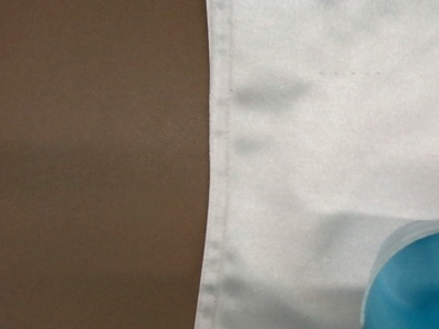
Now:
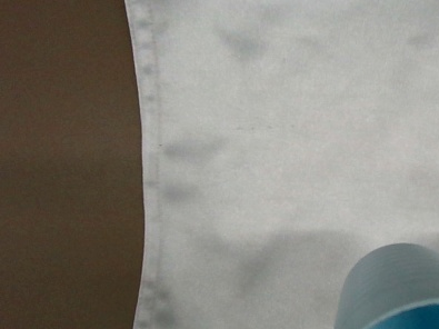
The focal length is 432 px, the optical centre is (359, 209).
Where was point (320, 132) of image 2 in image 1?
[408, 81]
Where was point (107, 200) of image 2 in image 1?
[168, 151]
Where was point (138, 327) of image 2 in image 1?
[204, 291]
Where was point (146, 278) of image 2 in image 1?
[211, 238]
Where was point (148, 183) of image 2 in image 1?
[216, 133]
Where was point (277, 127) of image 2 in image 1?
[361, 73]
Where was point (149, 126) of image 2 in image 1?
[218, 68]
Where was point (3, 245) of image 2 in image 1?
[52, 199]
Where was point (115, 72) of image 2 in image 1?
[180, 8]
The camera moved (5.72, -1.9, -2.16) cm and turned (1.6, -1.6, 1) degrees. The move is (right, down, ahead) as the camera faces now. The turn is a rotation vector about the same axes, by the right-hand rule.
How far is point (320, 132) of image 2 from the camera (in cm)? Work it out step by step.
In image 1: (408, 81)
Lens distortion: small
Without the rotation = (408, 81) rotated by (-1.6, 1.6, -1) degrees = (418, 93)
Parallax in x = 418 - 320 = 98 px
Pixels from centre = 418 - 359 = 59 px
Depth = (focal length * move right - pixels from centre * move ahead) / parallax = (432 * 5.72 - 59 * (-2.16)) / 98 = (2471.04 - (-127.44)) / 98 = 2598.48 / 98 = 26.5 cm
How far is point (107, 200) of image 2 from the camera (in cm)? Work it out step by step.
In image 1: (168, 151)
Lens distortion: small
Without the rotation = (168, 151) rotated by (-1.6, 1.6, -1) degrees = (182, 167)
Parallax in x = 182 - 107 = 75 px
Pixels from centre = 182 - 359 = -177 px
Depth = (focal length * move right - pixels from centre * move ahead) / parallax = (432 * 5.72 - (-177) * (-2.16)) / 75 = (2471.04 - 382.32) / 75 = 2088.72 / 75 = 27.8 cm
